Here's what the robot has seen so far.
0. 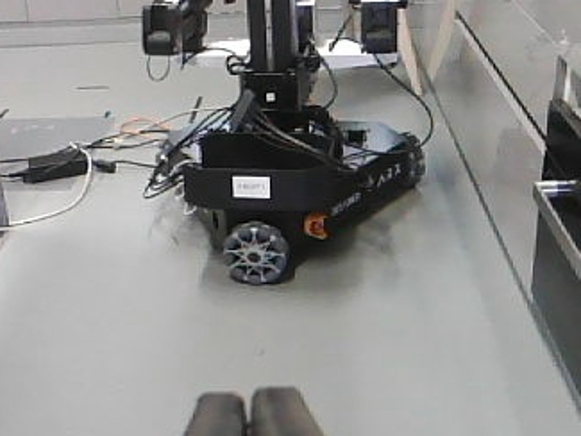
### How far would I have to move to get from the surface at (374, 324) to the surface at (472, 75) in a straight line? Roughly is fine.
Approximately 0.8 meters

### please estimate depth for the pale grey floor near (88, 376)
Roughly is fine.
Approximately 1.7 meters

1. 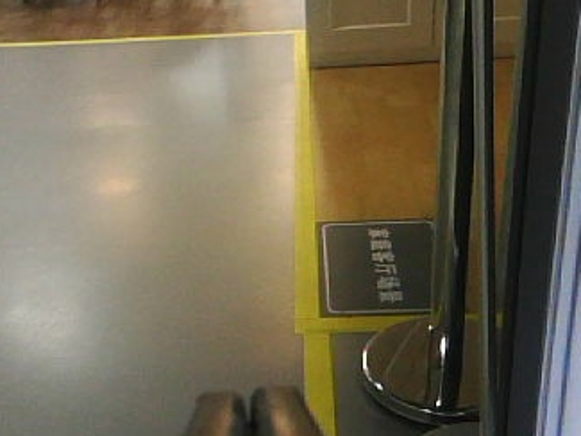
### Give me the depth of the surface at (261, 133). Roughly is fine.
Approximately 2.8 meters

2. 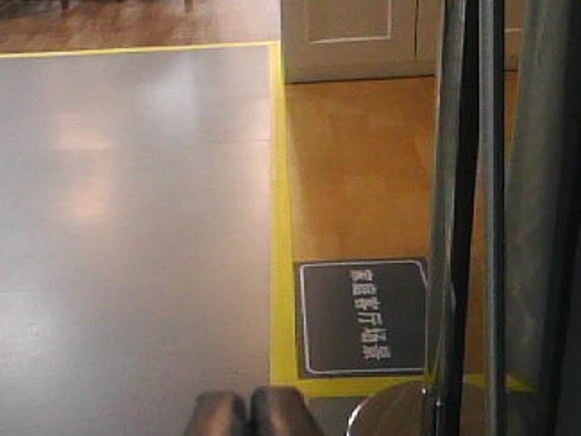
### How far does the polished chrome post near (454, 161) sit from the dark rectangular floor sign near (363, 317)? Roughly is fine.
Approximately 0.8 meters

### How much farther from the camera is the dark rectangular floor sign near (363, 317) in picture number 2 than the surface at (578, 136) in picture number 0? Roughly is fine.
0.5 meters

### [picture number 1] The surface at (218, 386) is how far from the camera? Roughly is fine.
Approximately 1.6 meters

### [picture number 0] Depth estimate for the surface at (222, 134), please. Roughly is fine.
Approximately 2.1 meters

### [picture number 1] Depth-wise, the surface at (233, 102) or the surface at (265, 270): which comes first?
The surface at (265, 270)

